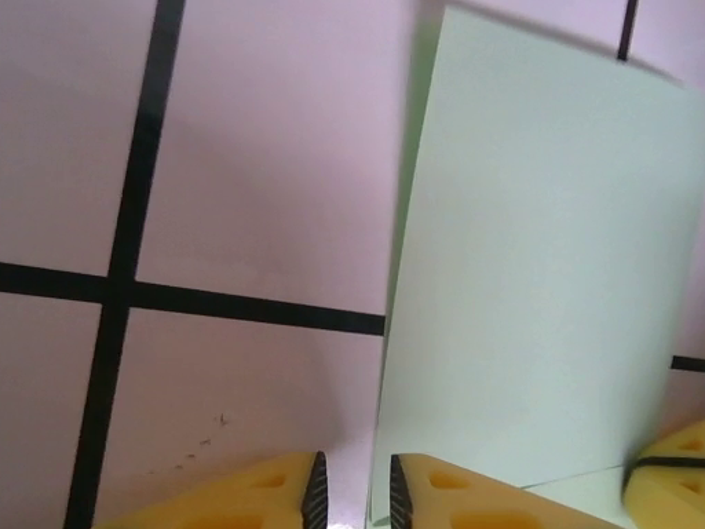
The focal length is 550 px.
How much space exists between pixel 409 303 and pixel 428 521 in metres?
0.04

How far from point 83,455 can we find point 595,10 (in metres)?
0.14

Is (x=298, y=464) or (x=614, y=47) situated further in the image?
(x=614, y=47)

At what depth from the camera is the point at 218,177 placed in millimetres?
85

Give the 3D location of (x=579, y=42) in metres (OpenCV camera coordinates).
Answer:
(0.050, -0.049, 0.121)

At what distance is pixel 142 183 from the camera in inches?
3.14

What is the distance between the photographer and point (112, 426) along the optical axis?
81 mm

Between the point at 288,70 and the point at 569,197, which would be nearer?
the point at 288,70

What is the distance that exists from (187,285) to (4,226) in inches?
1.01

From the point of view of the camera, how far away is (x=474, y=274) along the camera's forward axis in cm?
11.3

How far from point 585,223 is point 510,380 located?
0.136ft

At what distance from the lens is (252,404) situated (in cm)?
9.1

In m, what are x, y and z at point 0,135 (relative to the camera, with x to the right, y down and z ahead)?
(-0.046, -0.017, 0.071)

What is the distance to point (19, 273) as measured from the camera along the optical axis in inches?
2.87

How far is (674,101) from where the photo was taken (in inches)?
5.53

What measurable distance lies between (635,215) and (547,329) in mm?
40

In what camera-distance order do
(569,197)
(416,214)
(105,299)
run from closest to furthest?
(105,299), (416,214), (569,197)

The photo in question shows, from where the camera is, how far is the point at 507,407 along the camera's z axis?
12.1cm

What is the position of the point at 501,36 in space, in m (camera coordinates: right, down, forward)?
(0.030, -0.046, 0.110)

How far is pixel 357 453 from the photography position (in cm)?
10.3

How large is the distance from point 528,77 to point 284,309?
7.1 cm

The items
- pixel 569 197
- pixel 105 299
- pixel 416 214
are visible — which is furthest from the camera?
pixel 569 197

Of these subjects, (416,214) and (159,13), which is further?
(416,214)
